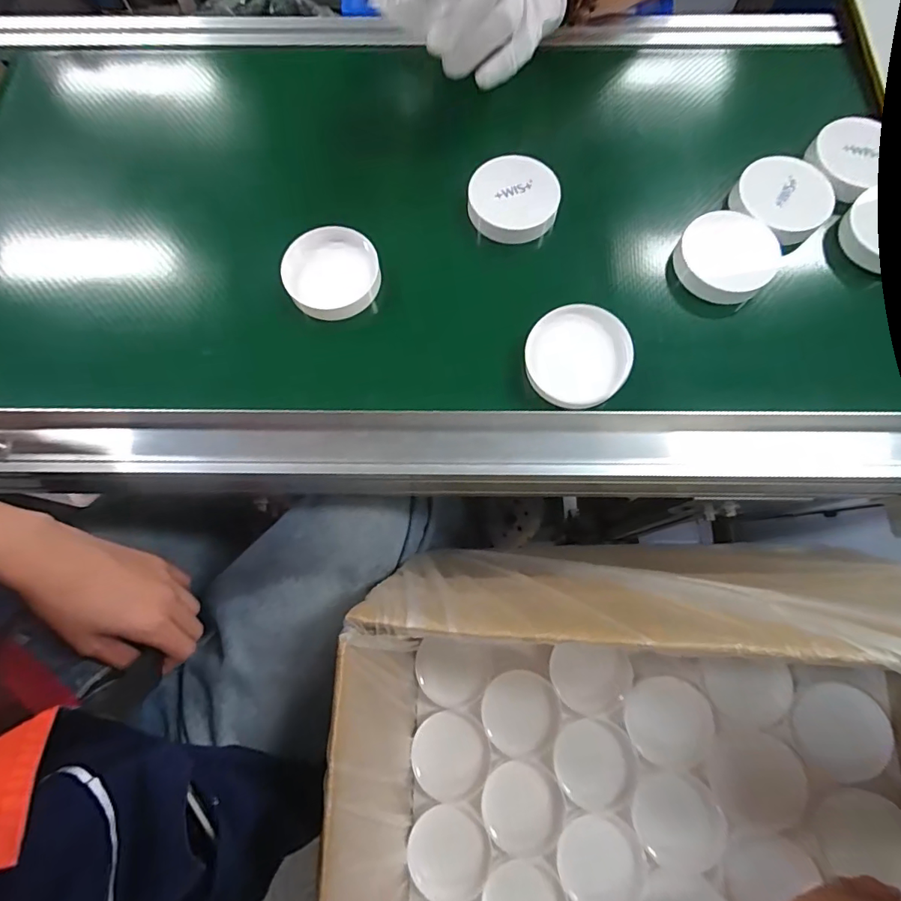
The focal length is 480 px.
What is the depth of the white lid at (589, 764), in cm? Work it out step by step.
Edge pixels: (594, 718), (594, 811)
Real span ~ 8.7 cm
Apparent span = 811 - 718 = 93 px
Distance = focal length * real span / apparent span = 480 * 8.7 / 93 = 44.9 cm
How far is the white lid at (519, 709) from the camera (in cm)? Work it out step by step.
Edge pixels: (519, 669), (519, 758)
Real span ~ 8.7 cm
Apparent span = 758 - 669 = 89 px
Distance = focal length * real span / apparent span = 480 * 8.7 / 89 = 46.9 cm
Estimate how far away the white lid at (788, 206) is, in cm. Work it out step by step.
Edge pixels: (745, 168), (824, 224)
Real span ~ 8.3 cm
Apparent span = sqrt((824 - 745)**2 + (224 - 168)**2) = 97 px
Distance = focal length * real span / apparent span = 480 * 8.3 / 97 = 41.1 cm
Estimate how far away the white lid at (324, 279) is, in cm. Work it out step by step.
Edge pixels: (280, 275), (382, 275)
Real span ~ 8.3 cm
Apparent span = 382 - 280 = 102 px
Distance = focal length * real span / apparent span = 480 * 8.3 / 102 = 39.1 cm
